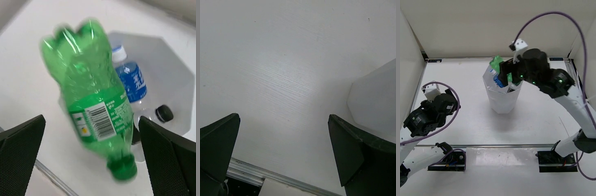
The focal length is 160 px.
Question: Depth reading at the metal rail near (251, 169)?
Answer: Maybe 38.2 cm.

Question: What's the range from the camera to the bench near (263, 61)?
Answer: Its depth is about 41.6 cm.

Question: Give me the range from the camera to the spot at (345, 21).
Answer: Around 49.1 cm.

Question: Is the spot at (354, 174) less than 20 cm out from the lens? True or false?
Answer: True.

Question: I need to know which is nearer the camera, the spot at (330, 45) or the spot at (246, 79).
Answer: The spot at (246, 79), it seems.

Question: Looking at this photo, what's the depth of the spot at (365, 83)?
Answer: That's 39.4 cm.

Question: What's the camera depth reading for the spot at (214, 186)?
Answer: About 10.0 cm.

